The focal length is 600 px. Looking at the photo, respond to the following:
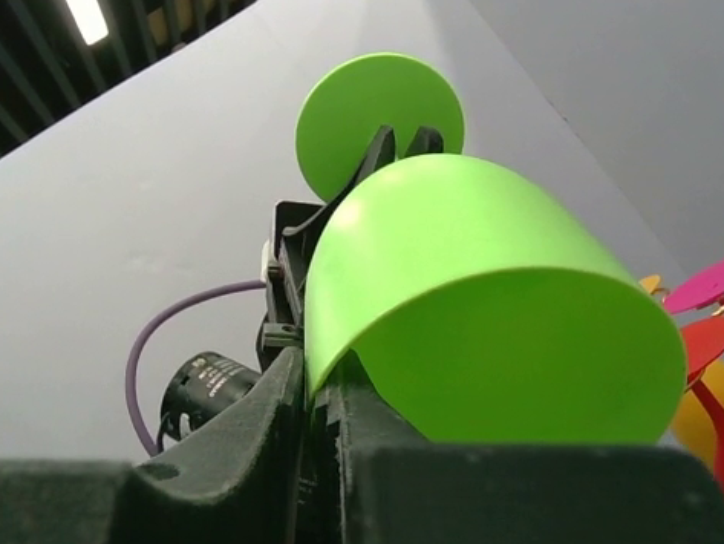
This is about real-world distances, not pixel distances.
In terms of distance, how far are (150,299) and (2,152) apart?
2504 millimetres

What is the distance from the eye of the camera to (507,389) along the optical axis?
0.177 metres

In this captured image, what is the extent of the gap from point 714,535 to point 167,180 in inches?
34.29

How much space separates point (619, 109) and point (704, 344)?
2.006ft

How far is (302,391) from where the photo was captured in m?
0.127

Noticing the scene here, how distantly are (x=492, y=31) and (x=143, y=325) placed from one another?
69.2cm

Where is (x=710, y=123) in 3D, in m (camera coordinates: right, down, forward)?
(0.440, -0.187, 0.769)

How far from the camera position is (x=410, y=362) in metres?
0.187

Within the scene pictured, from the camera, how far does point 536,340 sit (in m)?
0.172

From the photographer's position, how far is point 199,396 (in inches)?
12.61

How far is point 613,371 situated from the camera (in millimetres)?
155

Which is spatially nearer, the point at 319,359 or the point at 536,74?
the point at 319,359

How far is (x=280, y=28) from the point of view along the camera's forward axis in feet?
2.957

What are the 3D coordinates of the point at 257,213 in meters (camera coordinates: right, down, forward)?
(-0.148, -0.082, 0.855)

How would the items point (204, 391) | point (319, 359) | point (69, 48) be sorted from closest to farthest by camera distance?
1. point (319, 359)
2. point (204, 391)
3. point (69, 48)

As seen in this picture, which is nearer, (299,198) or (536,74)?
(299,198)

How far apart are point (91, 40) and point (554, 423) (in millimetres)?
2861

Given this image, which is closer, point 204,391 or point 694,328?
point 204,391

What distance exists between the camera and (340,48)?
913 mm

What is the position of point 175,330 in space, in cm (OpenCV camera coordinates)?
(-25.4, 8.0, 81.2)

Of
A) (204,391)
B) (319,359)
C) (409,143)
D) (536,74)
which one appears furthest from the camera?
(536,74)

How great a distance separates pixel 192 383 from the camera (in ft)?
1.074

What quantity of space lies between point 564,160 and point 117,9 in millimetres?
2283
